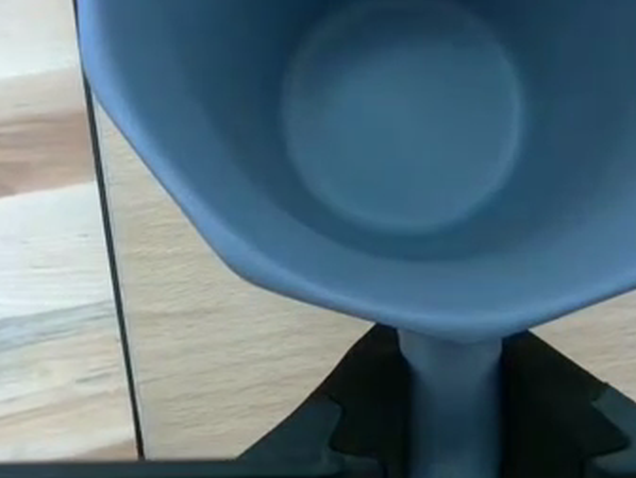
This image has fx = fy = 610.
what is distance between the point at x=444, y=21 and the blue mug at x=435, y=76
About 1.3 centimeters, straight-line.
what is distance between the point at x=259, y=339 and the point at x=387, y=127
About 10.9 centimeters, straight-line.
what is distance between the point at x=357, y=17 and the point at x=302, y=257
About 7.5 centimeters, straight-line.
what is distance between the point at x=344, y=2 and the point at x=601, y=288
About 9.1 centimeters, straight-line.
